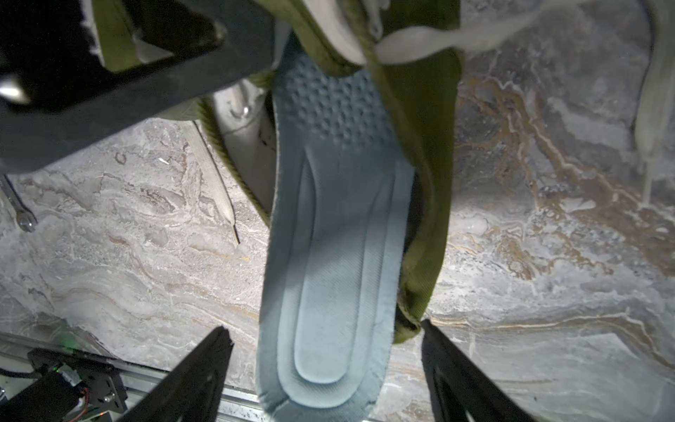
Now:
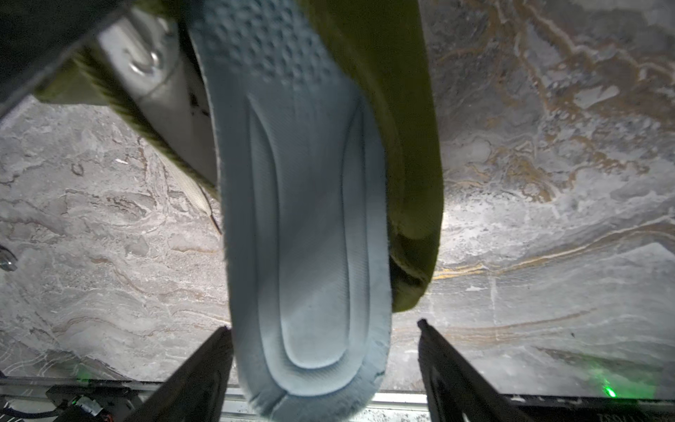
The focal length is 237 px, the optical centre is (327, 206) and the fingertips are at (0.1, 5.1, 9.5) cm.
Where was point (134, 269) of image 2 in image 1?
[149, 256]
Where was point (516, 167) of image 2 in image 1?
[506, 245]
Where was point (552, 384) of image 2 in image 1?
out of view
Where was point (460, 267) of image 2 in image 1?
[446, 318]
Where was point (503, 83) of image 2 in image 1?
[505, 177]
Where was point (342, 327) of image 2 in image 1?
[345, 352]
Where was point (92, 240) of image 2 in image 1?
[116, 222]
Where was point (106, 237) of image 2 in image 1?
[130, 222]
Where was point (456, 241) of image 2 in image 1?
[447, 296]
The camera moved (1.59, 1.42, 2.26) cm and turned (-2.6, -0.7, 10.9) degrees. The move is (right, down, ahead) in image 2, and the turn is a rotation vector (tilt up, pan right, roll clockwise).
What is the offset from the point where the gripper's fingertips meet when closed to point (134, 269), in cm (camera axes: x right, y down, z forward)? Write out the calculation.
Match in image 1: (149, 256)
Lens distortion: small
Corrected for the turn = (149, 256) rotated by (2.6, 0.7, -10.9) degrees = (167, 276)
Parallax in x = 167 - 134 = 33 px
Pixels from centre = 167 - 327 = -160 px
Depth = (focal length * move right - pixels from centre * move ahead) / parallax = (237 * 1.59 - (-160) * 2.26) / 33 = (376.83 - (-361.6)) / 33 = 738.43 / 33 = 22.4 cm
Right of the camera ≈ -18.2 cm
Down from the camera ≈ 5.6 cm
From the fingertips = (right, down, depth) - fingertips = (-18.2, 5.6, 22.4) - (0.1, 5.1, 9.5) = (-18.3, 0.5, 12.9) cm
If I closed now, would that point be between the fingertips? no
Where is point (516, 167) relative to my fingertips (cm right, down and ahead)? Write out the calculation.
Match in image 1: (506, 245)
Lens distortion: small, but non-square pixels can throw off triangulation
Depth ≈ 13.0 cm
Right of the camera ≈ 10.5 cm
Down from the camera ≈ -2.0 cm
From the fingertips = (right, down, depth) - fingertips = (10.5, -2.0, 13.0) - (0.1, 5.1, 9.5) = (10.4, -7.1, 3.5) cm
If I closed now, would that point be between the fingertips? no
